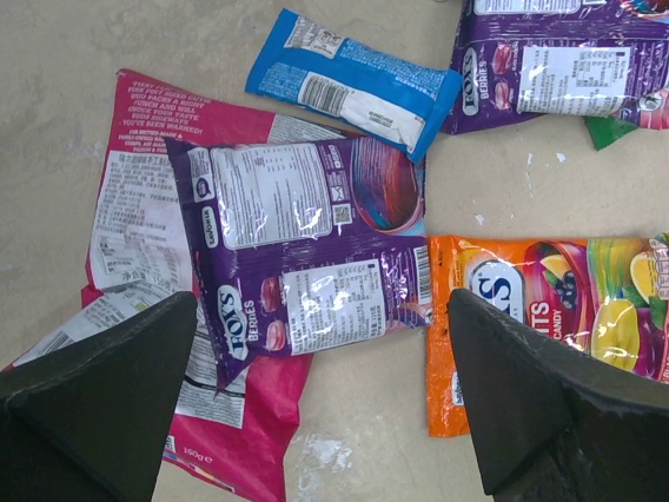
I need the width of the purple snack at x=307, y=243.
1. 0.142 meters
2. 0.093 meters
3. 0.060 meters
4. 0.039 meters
1.
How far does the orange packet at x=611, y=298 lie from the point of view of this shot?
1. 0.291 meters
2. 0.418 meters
1.
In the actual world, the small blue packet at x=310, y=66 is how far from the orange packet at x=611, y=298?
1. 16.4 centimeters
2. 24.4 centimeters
2.
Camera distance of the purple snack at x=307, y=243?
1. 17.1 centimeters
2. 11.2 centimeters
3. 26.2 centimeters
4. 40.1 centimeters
3.
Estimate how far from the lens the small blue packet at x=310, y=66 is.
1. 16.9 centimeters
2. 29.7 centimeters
2.
